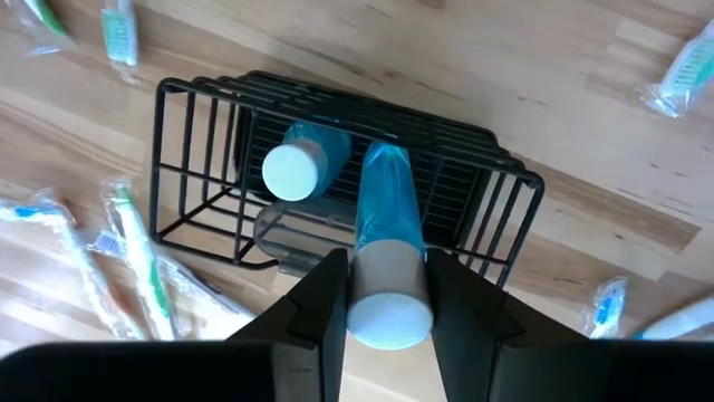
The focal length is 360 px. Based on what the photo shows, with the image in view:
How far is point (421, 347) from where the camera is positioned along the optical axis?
285 millimetres

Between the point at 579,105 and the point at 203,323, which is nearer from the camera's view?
the point at 579,105

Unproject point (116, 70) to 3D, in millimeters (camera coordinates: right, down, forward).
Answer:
(-163, -90, 240)

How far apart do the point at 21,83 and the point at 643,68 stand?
0.400 meters

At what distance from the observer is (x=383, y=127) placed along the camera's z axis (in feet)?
0.559

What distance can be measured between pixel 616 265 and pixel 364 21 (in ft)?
0.742

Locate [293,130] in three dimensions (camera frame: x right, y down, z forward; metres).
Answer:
(-0.030, -0.034, 0.163)

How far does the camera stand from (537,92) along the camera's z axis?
0.689 feet

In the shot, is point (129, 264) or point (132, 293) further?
point (132, 293)

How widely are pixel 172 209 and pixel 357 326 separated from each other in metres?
0.235

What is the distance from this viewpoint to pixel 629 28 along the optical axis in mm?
193

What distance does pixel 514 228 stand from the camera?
9.48 inches

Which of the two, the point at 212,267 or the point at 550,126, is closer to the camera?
the point at 550,126

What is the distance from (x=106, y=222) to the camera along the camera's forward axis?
0.282 m

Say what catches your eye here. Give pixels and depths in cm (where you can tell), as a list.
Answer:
- black mesh caddy (201,145)
- white cap (296,168): 13.9 cm

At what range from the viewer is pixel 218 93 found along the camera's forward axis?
15.9 centimetres

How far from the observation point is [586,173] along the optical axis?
0.729ft

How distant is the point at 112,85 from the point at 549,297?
0.338m
